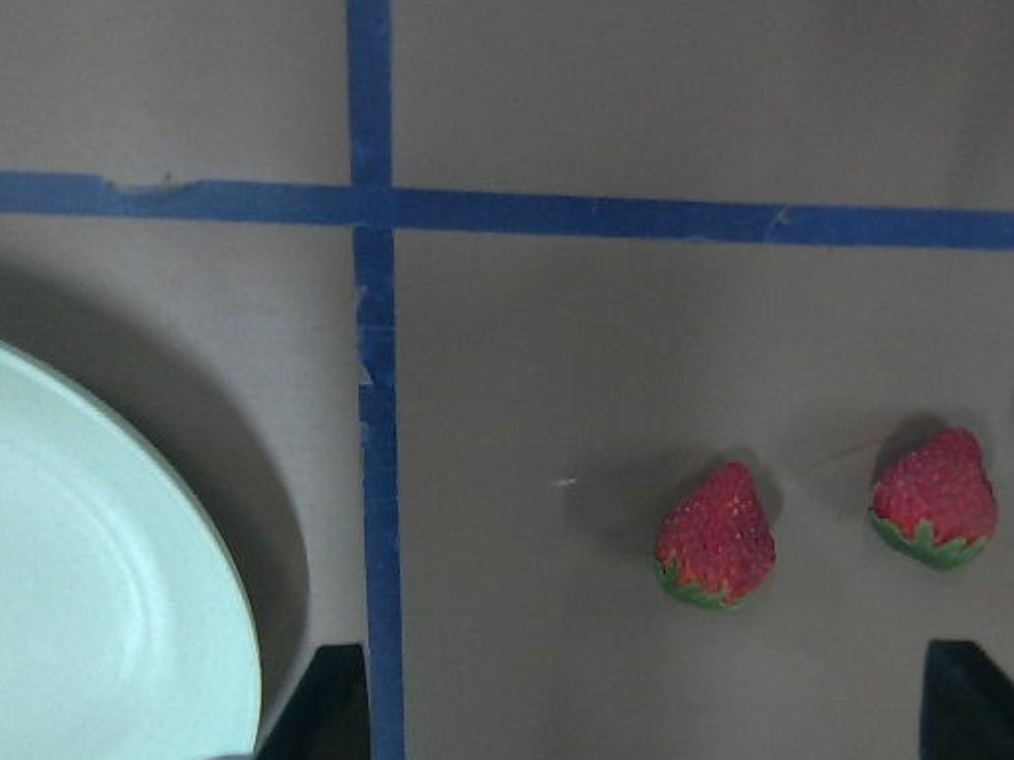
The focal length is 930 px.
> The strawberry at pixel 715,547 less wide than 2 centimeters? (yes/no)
No
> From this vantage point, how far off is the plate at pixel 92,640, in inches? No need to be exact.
About 10 inches from the camera.
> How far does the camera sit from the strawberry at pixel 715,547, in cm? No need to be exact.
It's roughly 23 centimeters from the lens.
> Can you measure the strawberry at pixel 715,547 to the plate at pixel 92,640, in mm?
175 millimeters
